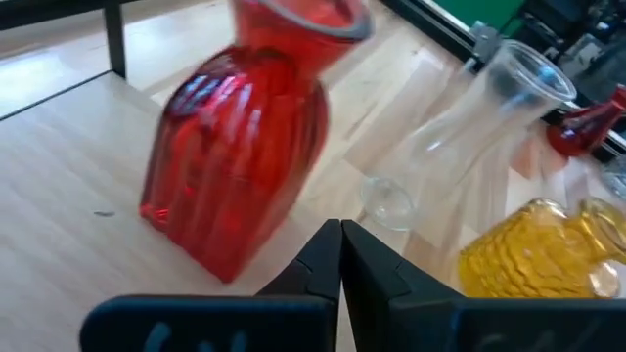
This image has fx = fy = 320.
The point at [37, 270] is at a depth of 113 millimeters.
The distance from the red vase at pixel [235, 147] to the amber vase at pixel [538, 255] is 204 millimeters.
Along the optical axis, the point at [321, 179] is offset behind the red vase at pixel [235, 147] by 146 millimeters.
